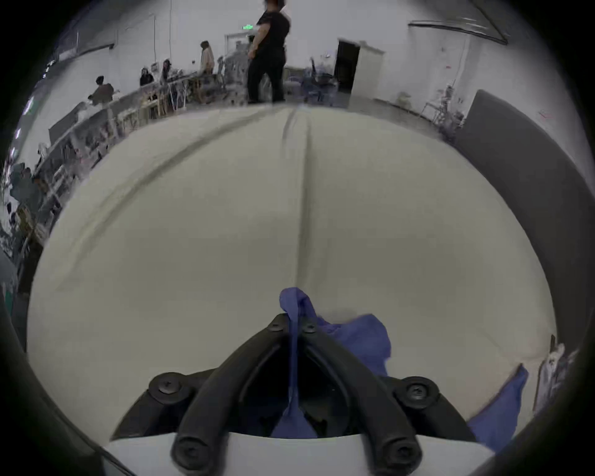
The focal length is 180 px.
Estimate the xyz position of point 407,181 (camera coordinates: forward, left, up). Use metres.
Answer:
(0.361, -0.267, 0.140)

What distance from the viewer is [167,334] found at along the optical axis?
14.2cm

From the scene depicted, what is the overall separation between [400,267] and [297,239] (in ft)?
0.489

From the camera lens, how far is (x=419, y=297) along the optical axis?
194 millimetres

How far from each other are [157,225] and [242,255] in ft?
0.529

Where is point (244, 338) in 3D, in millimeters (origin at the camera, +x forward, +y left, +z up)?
(155, 53, -101)

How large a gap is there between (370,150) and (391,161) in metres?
0.069

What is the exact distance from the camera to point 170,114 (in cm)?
265.6

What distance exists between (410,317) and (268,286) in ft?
0.582

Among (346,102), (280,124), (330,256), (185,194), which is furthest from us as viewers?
(346,102)

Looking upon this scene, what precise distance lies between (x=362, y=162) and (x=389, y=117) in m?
4.610

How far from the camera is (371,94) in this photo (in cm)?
453.1

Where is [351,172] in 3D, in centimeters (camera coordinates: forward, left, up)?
(34.3, -11.3, 13.9)

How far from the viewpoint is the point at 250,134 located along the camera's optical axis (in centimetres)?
42.4

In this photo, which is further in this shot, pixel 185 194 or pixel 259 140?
pixel 259 140

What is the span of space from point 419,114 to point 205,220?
8.108 metres

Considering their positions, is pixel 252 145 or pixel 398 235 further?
pixel 252 145

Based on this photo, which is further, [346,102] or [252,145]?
[346,102]

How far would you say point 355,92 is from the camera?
4.519 meters

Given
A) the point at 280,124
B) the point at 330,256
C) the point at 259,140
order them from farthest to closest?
the point at 280,124, the point at 259,140, the point at 330,256

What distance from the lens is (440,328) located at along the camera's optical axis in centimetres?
16.7

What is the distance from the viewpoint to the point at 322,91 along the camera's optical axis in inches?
111.69

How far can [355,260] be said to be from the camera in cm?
22.0
